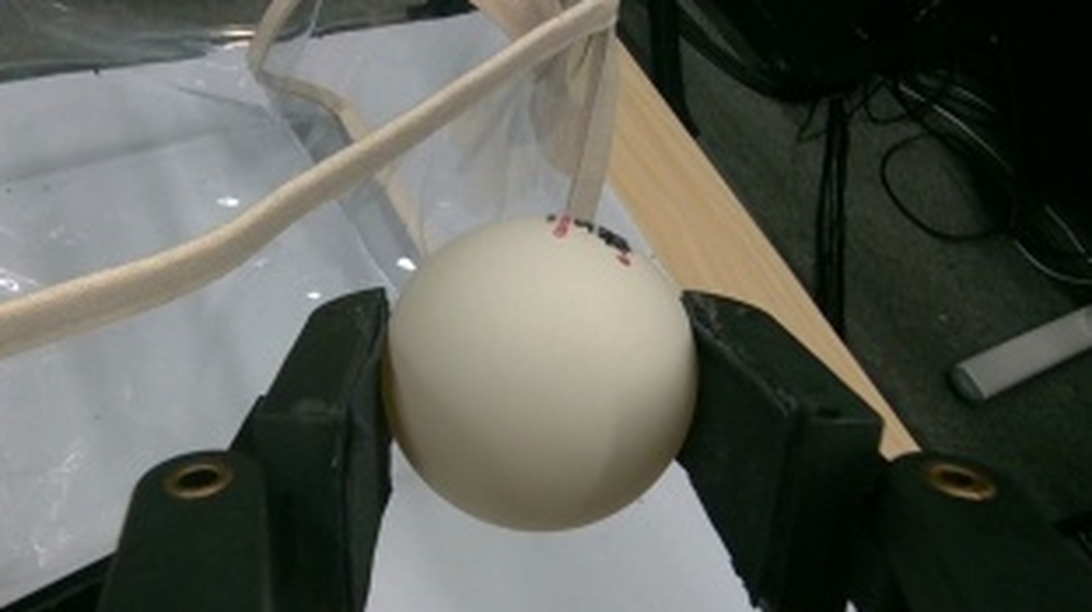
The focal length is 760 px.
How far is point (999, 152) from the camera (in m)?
1.586
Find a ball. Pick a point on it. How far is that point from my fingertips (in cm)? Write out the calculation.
Where the fingertips would meet: at (531, 351), depth ≈ 11.2 cm
Ball: at (537, 372), depth ≈ 8.2 cm
Ahead = object depth - fingertip depth = 8.2 - 11.2 = -3.0 cm
Right of the fingertips ≈ -0.2 cm
Down from the fingertips ≈ 0.0 cm
Distance = √(ahead² + right² + down²) = √((-3.0)² + (-0.2)² + 0.0²) = 3.0 cm
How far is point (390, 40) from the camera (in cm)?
46.2
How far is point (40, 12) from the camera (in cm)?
34.8
